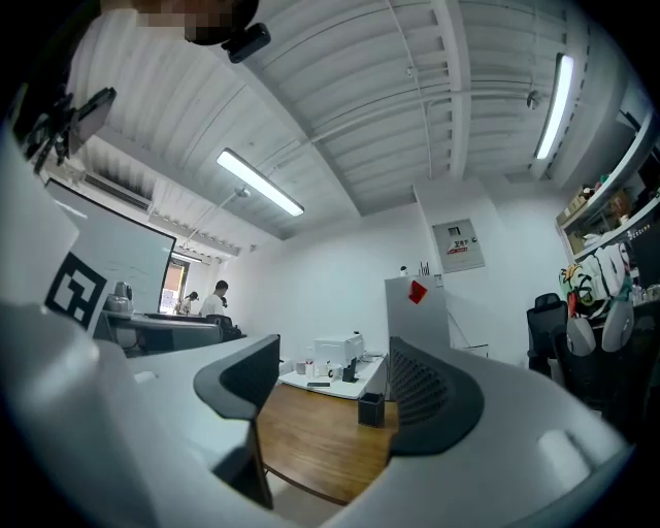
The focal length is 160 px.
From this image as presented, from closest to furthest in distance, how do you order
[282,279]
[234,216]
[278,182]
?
[278,182] → [234,216] → [282,279]

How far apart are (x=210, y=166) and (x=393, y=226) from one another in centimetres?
256.4

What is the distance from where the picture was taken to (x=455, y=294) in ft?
4.232

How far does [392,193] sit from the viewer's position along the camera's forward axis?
208.8 cm

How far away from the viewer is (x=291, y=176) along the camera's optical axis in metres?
1.842

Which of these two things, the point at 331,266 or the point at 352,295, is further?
the point at 331,266

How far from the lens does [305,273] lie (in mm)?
2556

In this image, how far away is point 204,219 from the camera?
2.511 meters

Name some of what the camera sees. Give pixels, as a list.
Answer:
- pen holder [372, 408]

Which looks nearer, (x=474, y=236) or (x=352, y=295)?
(x=474, y=236)

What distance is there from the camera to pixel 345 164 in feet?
5.538

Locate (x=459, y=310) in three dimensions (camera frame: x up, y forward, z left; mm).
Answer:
(-476, 1230, -1256)

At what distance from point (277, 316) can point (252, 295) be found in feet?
3.142

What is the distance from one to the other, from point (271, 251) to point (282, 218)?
0.868m

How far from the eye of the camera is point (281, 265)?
9.590ft

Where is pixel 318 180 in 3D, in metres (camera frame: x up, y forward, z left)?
(1.084, 1.927, 0.171)

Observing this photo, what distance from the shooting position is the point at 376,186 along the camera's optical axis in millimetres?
1987

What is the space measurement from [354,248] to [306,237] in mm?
991
